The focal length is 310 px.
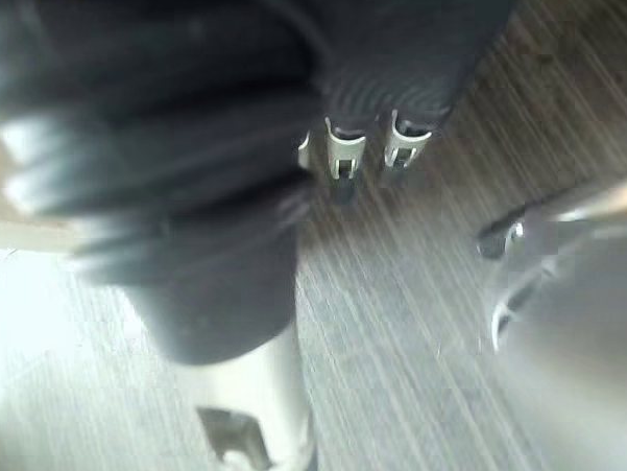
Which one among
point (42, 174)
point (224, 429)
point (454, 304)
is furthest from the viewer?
point (454, 304)

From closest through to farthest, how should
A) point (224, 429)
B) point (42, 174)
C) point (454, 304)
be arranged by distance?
point (42, 174) → point (224, 429) → point (454, 304)

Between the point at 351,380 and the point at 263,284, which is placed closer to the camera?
the point at 263,284

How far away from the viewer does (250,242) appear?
61 mm

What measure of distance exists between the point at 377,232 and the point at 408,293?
123mm

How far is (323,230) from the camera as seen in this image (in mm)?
624

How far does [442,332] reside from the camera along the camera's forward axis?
0.534 metres

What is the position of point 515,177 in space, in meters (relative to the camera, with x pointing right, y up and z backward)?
(0.317, 0.091, -0.513)

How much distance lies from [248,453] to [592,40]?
0.692 metres

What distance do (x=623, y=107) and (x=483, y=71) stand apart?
20.0 centimetres

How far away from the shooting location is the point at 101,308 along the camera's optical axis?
0.868 metres

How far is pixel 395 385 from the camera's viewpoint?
0.555 m

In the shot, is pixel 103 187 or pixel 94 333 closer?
pixel 103 187

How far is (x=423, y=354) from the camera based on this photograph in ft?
1.782

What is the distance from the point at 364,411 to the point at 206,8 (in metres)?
0.642

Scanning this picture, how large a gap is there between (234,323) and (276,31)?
0.059 m

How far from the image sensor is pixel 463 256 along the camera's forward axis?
0.531 m

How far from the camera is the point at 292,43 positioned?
6.8cm

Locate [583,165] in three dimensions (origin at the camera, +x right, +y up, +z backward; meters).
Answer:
(0.396, 0.102, -0.482)

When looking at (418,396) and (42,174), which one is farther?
(418,396)

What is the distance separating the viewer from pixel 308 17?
0.073 metres

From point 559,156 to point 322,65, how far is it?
1.807ft

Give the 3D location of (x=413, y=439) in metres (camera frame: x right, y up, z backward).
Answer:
(0.174, -0.353, -0.537)
